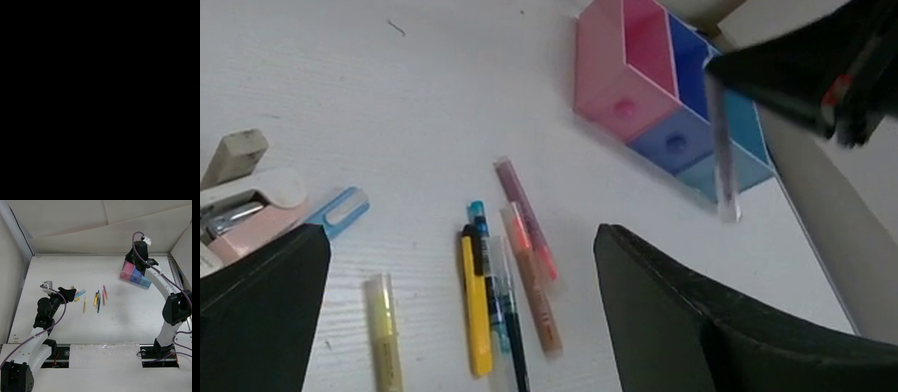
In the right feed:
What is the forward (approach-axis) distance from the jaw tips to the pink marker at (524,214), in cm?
17.0 centimetres along the approach axis.
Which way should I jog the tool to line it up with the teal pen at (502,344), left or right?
Right!
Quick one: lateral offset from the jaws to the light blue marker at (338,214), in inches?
It's 3.1 inches to the left.
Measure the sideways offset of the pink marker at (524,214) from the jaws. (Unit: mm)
Looks like 40 millimetres to the right.
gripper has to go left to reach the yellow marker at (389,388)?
yep
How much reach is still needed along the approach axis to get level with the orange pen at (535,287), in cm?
11.0 centimetres forward.
